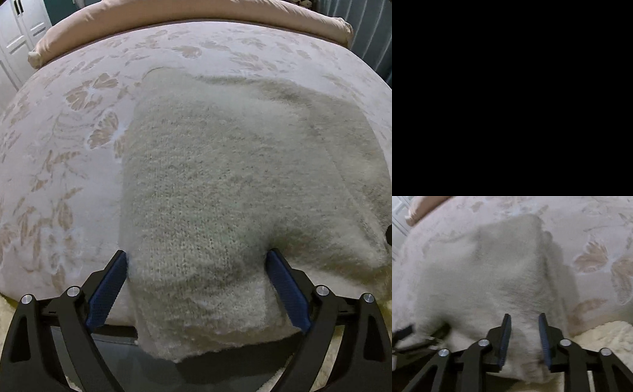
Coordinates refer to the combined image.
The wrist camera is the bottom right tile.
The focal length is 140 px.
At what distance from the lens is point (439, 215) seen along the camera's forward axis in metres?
0.573

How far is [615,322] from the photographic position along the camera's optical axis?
152mm

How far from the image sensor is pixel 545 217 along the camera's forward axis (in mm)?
266

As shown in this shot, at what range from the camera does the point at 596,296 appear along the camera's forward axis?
16.9 centimetres

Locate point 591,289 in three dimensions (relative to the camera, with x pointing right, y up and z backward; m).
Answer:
(0.116, 0.004, -0.174)

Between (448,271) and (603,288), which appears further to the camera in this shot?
(448,271)

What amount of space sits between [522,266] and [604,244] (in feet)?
0.542

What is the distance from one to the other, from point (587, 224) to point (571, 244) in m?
0.067

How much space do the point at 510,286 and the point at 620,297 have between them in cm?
16.2

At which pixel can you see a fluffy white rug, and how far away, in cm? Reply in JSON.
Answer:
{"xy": [619, 341], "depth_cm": 13.1}

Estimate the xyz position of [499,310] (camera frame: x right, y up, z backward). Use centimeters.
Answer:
(-1.5, -2.0, -15.5)

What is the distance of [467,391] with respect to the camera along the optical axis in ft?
0.152

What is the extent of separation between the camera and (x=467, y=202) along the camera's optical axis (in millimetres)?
485

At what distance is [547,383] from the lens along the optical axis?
0.490 feet

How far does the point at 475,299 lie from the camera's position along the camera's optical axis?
0.558ft

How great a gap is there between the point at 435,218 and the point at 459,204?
19.1cm

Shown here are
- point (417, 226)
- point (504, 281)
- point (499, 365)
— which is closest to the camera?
point (499, 365)

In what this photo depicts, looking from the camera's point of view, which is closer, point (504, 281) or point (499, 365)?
point (499, 365)
